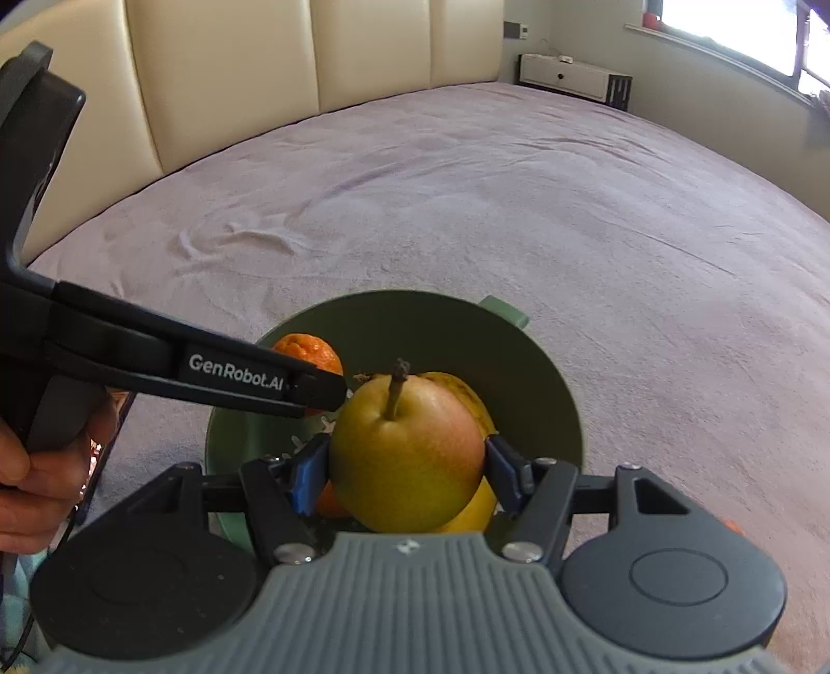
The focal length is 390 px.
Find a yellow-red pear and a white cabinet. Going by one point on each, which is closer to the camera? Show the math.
Yellow-red pear: pixel (407, 457), depth: about 10.9 cm
White cabinet: pixel (571, 78), depth: about 134.8 cm
Comparison: 10.9 < 134.8
Closer to the camera: yellow-red pear
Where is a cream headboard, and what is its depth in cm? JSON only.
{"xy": [260, 78], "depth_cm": 72.6}
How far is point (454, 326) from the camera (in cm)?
25.2
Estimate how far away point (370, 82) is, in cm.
95.9
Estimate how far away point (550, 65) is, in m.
1.37
